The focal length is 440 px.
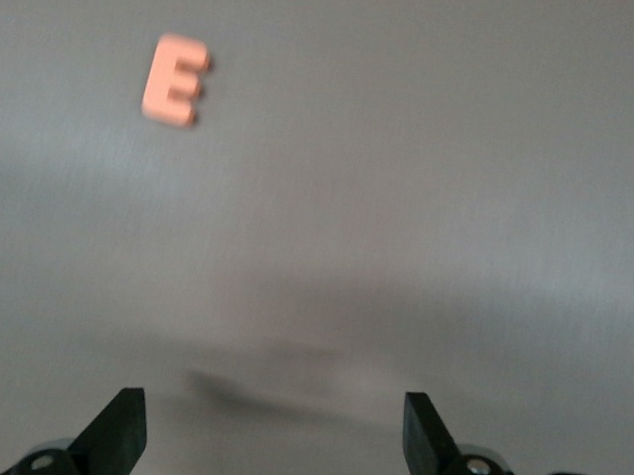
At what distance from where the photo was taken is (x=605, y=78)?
0.197 metres

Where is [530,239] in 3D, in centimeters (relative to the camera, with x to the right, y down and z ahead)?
(9.3, 0.1, 19.4)

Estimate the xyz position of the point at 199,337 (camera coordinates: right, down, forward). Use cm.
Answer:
(-5.0, 4.2, 18.4)

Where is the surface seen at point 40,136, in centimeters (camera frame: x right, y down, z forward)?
(-11.6, -4.2, 18.0)

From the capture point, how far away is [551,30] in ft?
0.641

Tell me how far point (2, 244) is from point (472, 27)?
0.221 meters

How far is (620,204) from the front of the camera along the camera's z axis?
0.646 ft

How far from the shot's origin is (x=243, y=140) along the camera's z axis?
0.610ft

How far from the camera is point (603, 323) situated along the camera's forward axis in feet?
0.643

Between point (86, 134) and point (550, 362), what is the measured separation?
22.3 cm

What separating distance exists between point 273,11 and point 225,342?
0.142m

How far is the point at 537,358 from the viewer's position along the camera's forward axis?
7.63 inches

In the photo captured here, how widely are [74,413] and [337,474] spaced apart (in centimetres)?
11.5

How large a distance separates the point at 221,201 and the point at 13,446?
0.136 metres

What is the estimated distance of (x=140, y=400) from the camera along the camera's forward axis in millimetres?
142

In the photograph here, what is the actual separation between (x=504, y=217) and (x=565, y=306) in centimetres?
4.8

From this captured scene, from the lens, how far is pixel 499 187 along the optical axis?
7.61 inches

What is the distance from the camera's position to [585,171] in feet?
0.643
